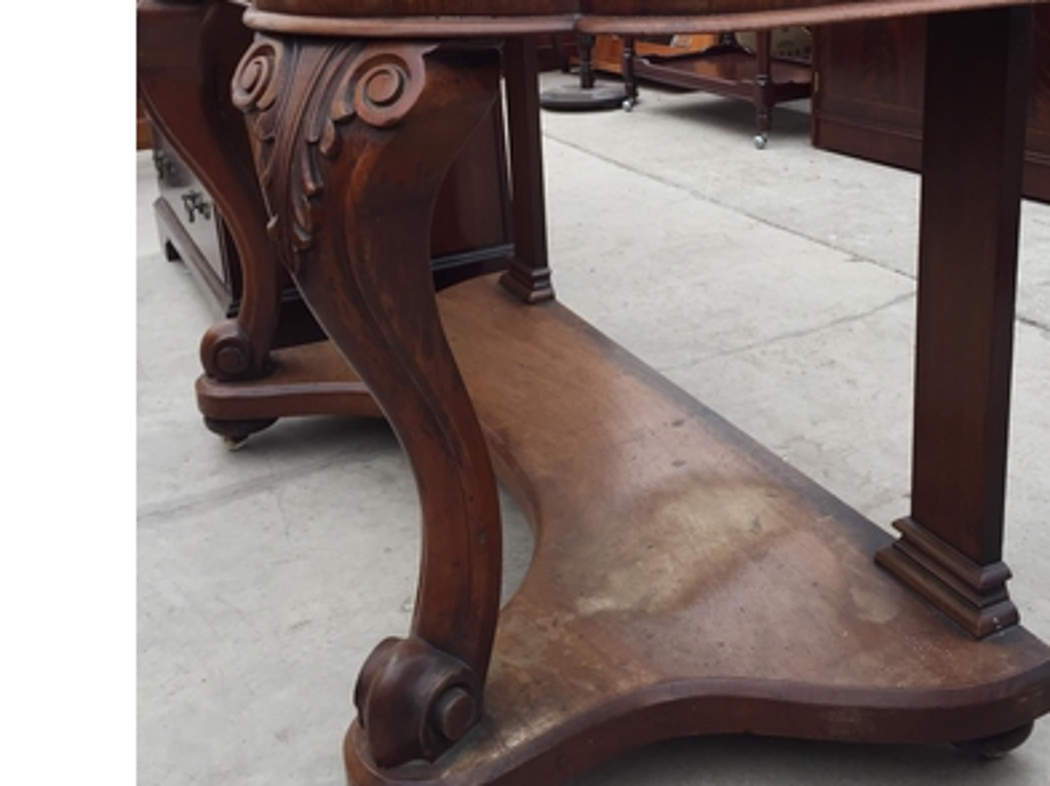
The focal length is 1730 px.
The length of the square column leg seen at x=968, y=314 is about 48 cm.
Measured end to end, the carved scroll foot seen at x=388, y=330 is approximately 48 cm.
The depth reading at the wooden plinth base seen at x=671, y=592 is 145 cm.
